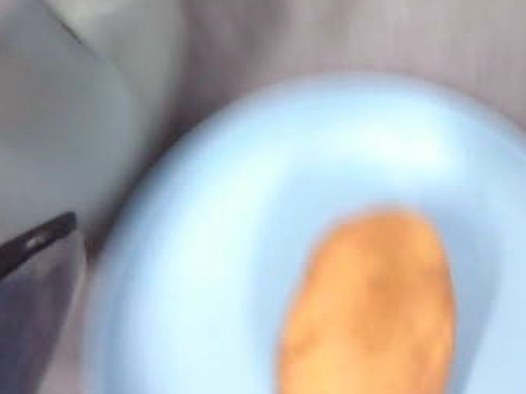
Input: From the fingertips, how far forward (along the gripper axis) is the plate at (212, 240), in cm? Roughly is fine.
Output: Approximately 15 centimeters
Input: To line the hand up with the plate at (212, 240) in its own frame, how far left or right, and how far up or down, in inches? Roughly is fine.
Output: Left 2 inches / down 4 inches
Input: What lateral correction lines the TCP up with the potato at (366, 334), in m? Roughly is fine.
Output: Right 0.01 meters
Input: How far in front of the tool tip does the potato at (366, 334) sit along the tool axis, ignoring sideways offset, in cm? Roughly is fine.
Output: Approximately 7 centimeters
